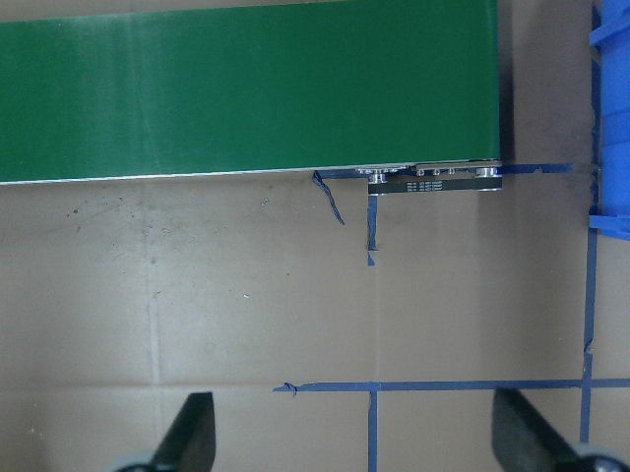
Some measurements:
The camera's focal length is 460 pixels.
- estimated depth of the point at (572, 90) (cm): 48.3
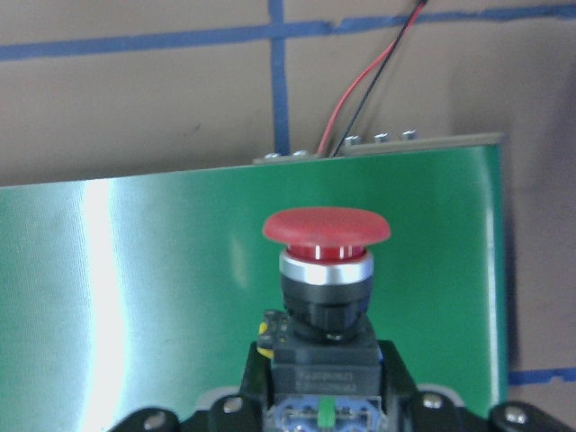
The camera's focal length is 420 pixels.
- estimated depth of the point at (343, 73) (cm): 27.3
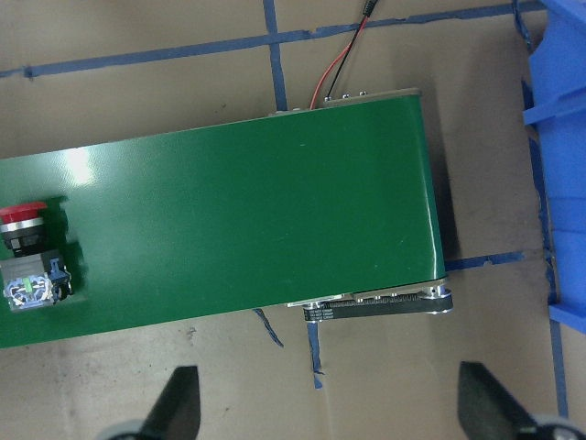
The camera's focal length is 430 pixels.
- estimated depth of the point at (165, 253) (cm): 34.2
